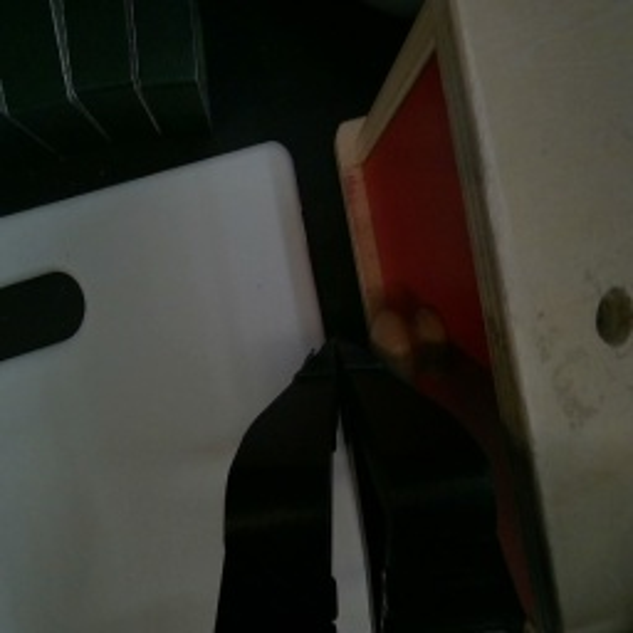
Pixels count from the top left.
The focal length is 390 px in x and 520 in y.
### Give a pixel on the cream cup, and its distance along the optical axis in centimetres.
Not in the image.

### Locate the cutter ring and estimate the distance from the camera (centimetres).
Not found.

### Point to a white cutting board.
x=176, y=300

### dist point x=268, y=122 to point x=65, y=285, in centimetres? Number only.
10.4

